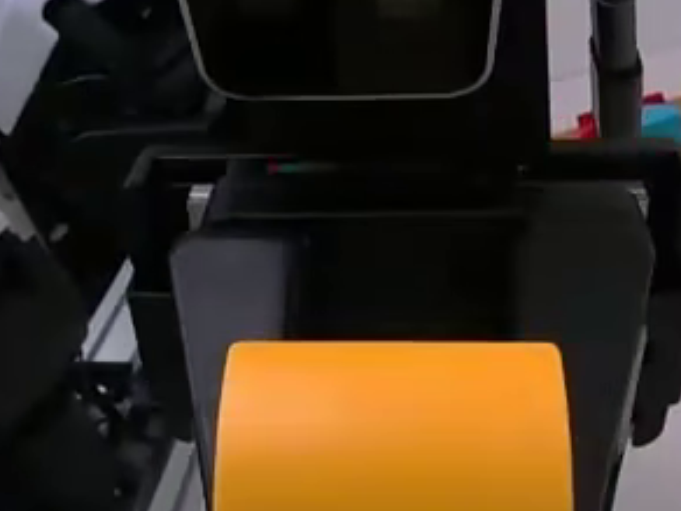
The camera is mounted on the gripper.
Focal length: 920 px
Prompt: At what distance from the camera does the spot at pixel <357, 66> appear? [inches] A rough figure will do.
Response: Depth: 5 inches.

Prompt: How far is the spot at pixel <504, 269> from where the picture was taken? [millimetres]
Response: About 144 millimetres.

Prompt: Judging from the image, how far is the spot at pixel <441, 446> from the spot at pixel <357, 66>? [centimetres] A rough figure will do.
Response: I'd say 7 centimetres.

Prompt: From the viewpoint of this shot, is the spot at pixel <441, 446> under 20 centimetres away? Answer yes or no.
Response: yes

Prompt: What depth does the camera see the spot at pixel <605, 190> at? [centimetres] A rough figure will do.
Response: Its depth is about 15 centimetres.

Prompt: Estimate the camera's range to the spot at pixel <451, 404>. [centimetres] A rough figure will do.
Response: About 8 centimetres.

